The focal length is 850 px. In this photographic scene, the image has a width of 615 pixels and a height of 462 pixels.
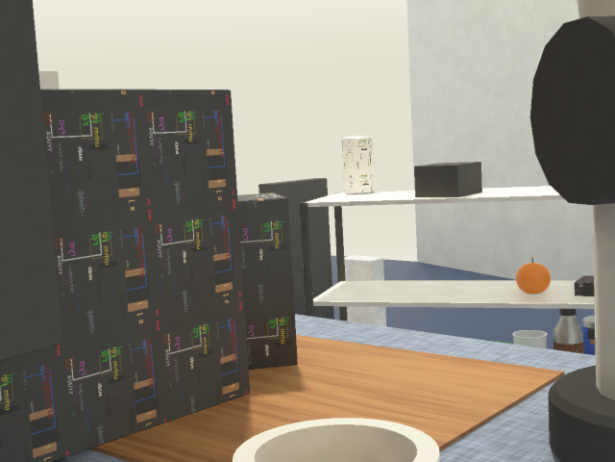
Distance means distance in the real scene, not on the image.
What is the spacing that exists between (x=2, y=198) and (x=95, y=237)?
107 mm

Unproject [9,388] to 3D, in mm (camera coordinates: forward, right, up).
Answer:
(452, -158, -83)

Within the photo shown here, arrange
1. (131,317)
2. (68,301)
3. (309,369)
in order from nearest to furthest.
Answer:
(68,301) < (131,317) < (309,369)

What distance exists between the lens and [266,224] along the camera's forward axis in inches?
24.85

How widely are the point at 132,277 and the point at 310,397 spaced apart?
0.146m

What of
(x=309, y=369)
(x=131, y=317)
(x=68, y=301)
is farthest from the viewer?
(x=309, y=369)

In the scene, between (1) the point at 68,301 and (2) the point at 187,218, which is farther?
(2) the point at 187,218

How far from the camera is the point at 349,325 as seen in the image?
0.782 metres

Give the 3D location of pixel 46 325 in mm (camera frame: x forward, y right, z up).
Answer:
(405, -123, -45)

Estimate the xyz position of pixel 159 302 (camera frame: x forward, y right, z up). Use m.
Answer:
(0.521, -0.090, -0.044)

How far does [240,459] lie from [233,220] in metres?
0.202

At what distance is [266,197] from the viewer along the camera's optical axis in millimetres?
645

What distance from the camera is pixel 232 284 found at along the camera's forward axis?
56.3 cm

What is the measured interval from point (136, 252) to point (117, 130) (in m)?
0.073

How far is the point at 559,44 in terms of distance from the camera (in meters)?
0.420

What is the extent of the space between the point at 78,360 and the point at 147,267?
0.226 ft

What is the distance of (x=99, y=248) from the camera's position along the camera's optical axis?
0.489m

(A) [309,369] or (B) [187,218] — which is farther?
(A) [309,369]

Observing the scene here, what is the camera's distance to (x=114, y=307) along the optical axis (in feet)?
1.634

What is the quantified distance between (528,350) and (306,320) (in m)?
0.233

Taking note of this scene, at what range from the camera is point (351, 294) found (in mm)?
1743

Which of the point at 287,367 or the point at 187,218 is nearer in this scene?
the point at 187,218

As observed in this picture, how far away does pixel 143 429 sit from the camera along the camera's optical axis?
51.6 cm
